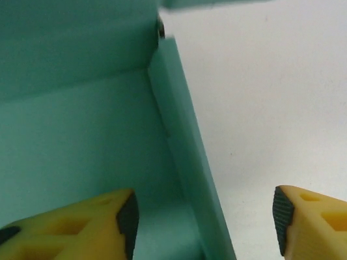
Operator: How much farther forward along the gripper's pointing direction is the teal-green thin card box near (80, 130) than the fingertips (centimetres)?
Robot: Still 2.1 cm.
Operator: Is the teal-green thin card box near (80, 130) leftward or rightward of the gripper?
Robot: Left, that's it.
